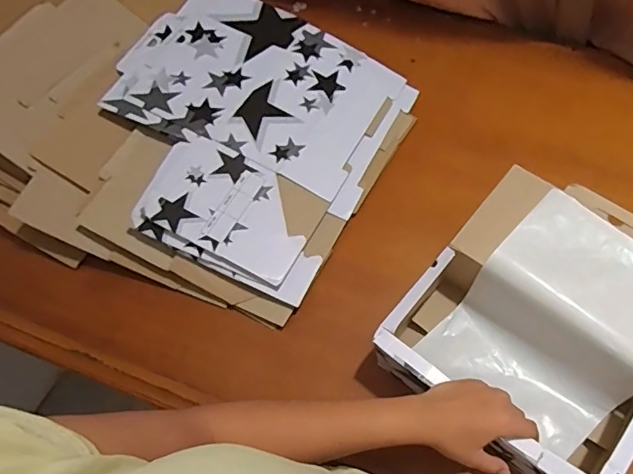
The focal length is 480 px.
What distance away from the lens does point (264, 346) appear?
645mm

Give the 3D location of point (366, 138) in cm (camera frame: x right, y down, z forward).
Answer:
(8.2, -14.6, 75.7)

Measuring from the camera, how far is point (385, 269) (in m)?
0.664

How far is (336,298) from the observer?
649 mm

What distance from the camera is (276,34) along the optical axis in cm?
83.6

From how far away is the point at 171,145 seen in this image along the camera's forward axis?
0.740m

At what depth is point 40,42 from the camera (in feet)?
2.629

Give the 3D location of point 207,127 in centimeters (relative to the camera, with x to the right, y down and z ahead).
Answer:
(-14.5, -14.8, 73.4)

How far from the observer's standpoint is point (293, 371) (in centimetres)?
62.2

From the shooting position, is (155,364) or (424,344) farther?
(155,364)

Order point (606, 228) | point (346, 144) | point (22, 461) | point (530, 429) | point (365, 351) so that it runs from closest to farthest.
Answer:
point (22, 461) < point (530, 429) < point (606, 228) < point (365, 351) < point (346, 144)

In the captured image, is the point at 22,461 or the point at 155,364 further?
the point at 155,364

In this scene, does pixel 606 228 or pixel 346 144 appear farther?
pixel 346 144

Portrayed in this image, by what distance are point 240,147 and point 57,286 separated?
0.336 metres

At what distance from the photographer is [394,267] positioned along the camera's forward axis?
0.663 m

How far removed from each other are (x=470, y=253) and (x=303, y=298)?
0.755ft

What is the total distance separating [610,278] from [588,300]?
3.8 cm

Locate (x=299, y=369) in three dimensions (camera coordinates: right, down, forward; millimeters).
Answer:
(-19, 173, 622)

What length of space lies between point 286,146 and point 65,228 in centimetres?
32.1

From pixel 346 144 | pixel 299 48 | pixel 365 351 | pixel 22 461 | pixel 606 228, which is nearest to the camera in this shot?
pixel 22 461

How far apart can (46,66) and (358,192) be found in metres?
0.480

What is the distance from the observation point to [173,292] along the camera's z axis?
0.701 m

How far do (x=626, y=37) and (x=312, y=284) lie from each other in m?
0.652
